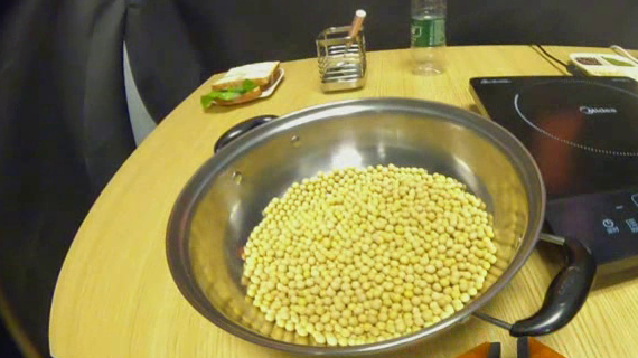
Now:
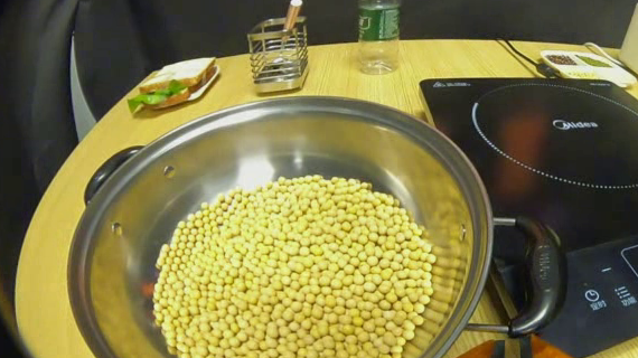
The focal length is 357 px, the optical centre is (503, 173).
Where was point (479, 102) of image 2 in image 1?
[519, 94]
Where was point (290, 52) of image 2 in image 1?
[352, 56]
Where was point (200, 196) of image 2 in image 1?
[292, 166]
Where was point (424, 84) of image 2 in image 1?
[473, 82]
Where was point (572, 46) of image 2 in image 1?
[598, 49]
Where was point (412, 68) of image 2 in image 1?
[457, 70]
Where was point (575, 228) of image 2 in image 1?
[597, 181]
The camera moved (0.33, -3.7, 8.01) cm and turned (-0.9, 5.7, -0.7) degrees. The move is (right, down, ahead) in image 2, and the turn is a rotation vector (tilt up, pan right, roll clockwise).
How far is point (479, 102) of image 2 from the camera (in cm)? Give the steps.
Same point in image 1: (519, 94)
Lens distortion: too large to triangulate
Estimated depth ≈ 34.8 cm
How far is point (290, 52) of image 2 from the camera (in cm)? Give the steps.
Same point in image 1: (352, 56)
Lens distortion: too large to triangulate
Estimated depth ≈ 39.8 cm
